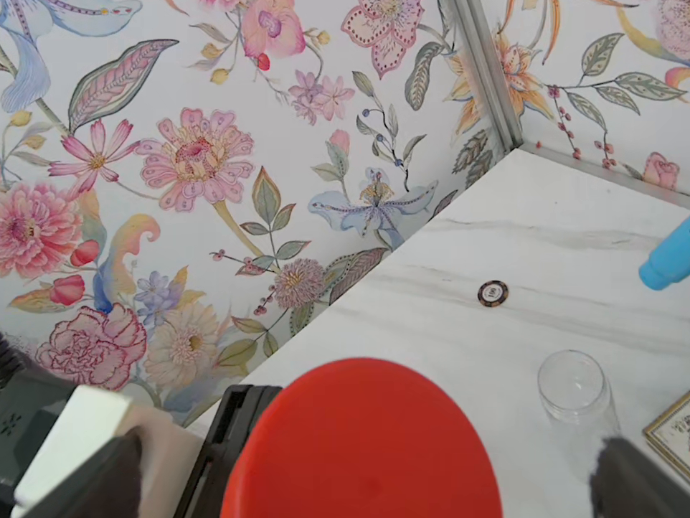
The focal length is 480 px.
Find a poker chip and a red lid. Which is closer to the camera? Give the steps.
Poker chip: pixel (494, 290), depth ≈ 64.5 cm
Red lid: pixel (361, 517), depth ≈ 10.7 cm
Comparison: 10.7 < 64.5
Answer: red lid
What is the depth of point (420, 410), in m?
0.12
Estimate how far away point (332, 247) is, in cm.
82.3
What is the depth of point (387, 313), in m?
0.70
